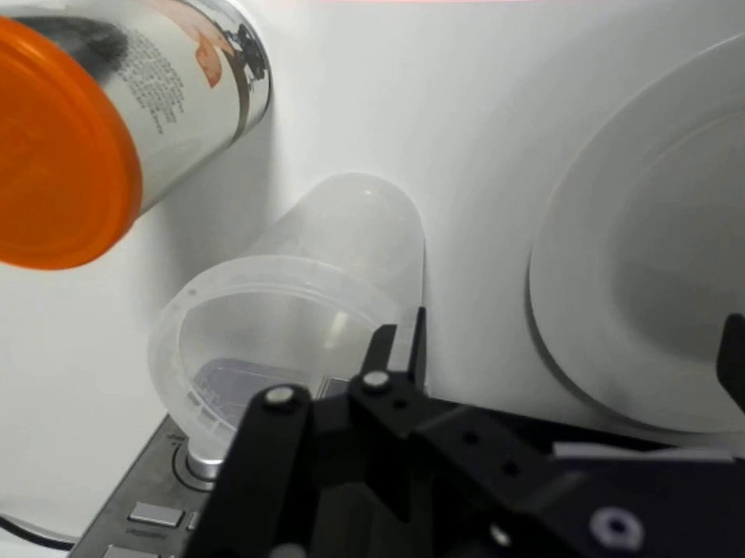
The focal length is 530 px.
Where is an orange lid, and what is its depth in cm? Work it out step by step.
Position in the image: (47, 164)
Edge pixels: (49, 40), (49, 268)
Span in pixels = 268 - 40 = 228 px
True span ≈ 7.0 cm
Depth = focal length * true span / span in pixels = 530 * 7.0 / 228 = 16.3 cm
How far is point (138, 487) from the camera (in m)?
0.26
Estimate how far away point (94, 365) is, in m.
0.38
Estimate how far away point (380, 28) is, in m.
0.25
